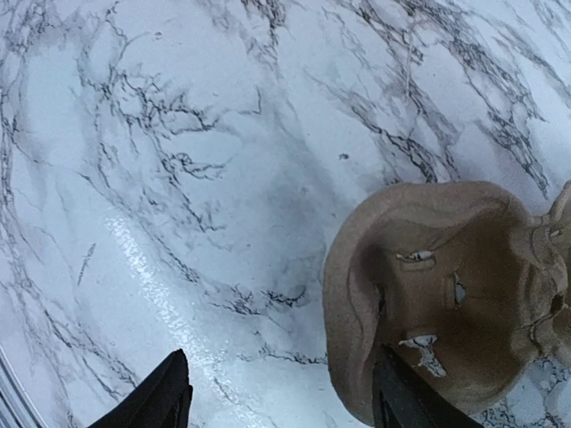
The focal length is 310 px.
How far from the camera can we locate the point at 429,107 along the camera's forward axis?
6.22 inches

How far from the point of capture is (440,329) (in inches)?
5.58

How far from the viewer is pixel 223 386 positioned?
0.478ft

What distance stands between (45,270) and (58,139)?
0.284 ft

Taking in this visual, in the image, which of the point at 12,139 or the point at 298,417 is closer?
the point at 298,417

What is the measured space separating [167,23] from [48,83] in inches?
4.02

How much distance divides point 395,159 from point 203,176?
0.336ft

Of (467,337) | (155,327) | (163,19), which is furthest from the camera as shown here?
(163,19)

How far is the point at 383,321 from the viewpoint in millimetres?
144

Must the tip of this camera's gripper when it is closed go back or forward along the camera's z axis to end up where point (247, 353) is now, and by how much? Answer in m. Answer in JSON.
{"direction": "forward", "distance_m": 0.054}

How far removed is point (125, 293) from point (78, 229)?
0.05 metres

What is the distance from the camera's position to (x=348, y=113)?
0.16 m

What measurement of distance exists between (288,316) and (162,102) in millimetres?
138

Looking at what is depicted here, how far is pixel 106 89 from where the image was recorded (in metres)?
0.17

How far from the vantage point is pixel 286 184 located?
15.6 cm

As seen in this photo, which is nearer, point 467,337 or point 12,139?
point 467,337

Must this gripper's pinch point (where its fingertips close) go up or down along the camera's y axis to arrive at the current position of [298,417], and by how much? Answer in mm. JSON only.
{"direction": "down", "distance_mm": 61}

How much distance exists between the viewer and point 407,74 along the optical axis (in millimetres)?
161

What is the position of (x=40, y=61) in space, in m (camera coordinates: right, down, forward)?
(-0.192, -0.122, 0.176)

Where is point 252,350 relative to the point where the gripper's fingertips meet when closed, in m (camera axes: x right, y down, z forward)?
(-0.014, 0.020, 0.054)

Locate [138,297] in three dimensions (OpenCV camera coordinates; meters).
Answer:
(-0.076, 0.047, 0.153)

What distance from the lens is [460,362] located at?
11.6cm

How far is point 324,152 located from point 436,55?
0.10m

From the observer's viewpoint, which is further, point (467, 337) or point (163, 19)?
point (163, 19)

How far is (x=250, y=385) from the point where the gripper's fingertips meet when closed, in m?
0.07

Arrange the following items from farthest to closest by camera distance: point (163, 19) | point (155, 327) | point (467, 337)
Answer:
point (163, 19), point (155, 327), point (467, 337)

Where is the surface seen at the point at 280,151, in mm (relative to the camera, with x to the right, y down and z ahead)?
(1, -31, 158)
